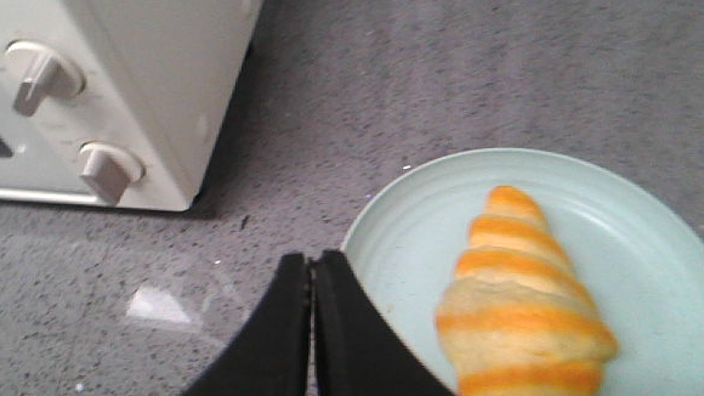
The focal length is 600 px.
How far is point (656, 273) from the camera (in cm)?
32.7
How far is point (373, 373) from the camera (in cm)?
7.1
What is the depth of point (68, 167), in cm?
35.8
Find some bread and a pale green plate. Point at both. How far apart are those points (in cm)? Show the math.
Bread: at (527, 341), depth ~ 27.5 cm
Pale green plate: at (640, 259), depth ~ 33.5 cm
Gap in the image plane ~ 8.7 cm
Depth gap = 33.5 - 27.5 = 6.0 cm
Total distance = sqrt(gap in the image plane**2 + depth gap**2) = sqrt(8.7**2 + 6.0**2) = 10.6 cm
